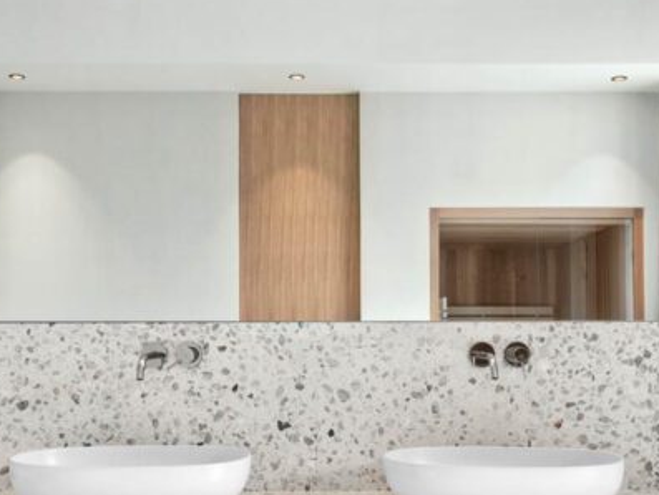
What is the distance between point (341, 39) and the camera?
11.8ft

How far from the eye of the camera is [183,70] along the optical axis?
3.58 meters

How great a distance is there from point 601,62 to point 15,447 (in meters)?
2.24

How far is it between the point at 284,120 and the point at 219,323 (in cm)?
68

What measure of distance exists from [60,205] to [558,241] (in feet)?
5.25

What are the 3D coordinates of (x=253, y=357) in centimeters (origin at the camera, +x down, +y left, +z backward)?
(35, 24, -354)

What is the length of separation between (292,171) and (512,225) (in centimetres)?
72

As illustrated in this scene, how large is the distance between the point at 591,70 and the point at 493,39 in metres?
0.33

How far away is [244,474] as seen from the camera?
3.09 m

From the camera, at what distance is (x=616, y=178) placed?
11.7 feet

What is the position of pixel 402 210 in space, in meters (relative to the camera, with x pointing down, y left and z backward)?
(-0.12, -0.23, -3.56)

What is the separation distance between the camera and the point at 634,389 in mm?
3523

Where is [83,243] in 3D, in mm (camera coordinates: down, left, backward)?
(-11, 791, -3571)

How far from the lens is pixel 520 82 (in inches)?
141

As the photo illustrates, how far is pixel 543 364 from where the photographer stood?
11.6ft

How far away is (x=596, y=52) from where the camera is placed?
360 centimetres

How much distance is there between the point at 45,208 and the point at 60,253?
6.0 inches

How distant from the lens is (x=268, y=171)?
11.6 ft
